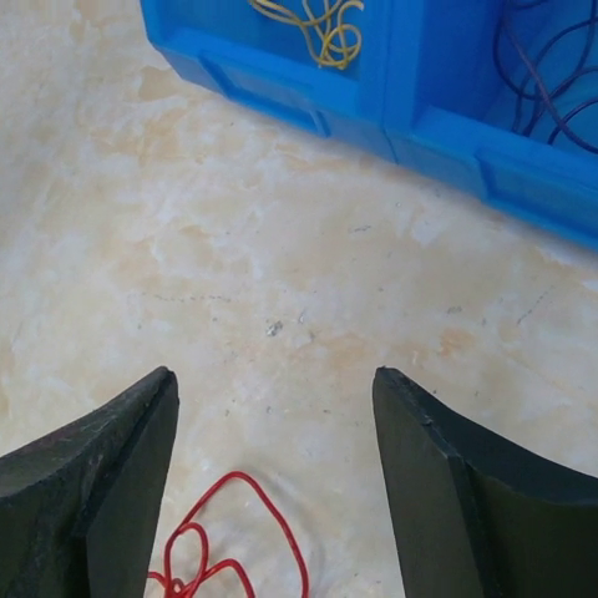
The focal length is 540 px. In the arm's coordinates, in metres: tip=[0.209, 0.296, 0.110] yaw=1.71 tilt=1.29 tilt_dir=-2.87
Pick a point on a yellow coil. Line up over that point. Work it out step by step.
Yellow coil: at (336, 52)
Where the gripper would land: (369, 431)
Error right in the image ≈ -0.003 m
Error up in the image ≈ 0.200 m
Image right, in the arm's axes = (cos(yaw), sin(yaw)) = (cos(1.71), sin(1.71)) = (-0.139, 0.990)
Image up, in the arm's axes = (-sin(yaw), cos(yaw)) = (-0.990, -0.139)
Move = error right · image right + error up · image up = -0.003 · (-0.139, 0.990) + 0.200 · (-0.990, -0.139) = (-0.198, -0.031) m
Goal = tip + move = (0.209, 0.296) + (-0.198, -0.031) = (0.011, 0.265) m
Length of the move = √((-0.198)² + (-0.031)²) = 0.200 m
Lined up before moving (within 0.02 m)? 0.200 ≥ 0.02, so no
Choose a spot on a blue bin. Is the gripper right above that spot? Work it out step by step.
Blue bin: at (421, 102)
Where the gripper would land: (369, 431)
Error right in the image ≈ 0.043 m
Error up in the image ≈ 0.108 m
Image right, in the arm's axes = (cos(yaw), sin(yaw)) = (cos(1.71), sin(1.71)) = (-0.139, 0.990)
Image up, in the arm's axes = (-sin(yaw), cos(yaw)) = (-0.990, -0.139)
Move = error right · image right + error up · image up = 0.043 · (-0.139, 0.990) + 0.108 · (-0.990, -0.139) = (-0.113, 0.028) m
Goal = tip + move = (0.209, 0.296) + (-0.113, 0.028) = (0.096, 0.324) m
Length of the move = √((-0.113)² + 0.028²) = 0.116 m
Lined up (within 0.02 m)? 0.116 ≥ 0.02, so no
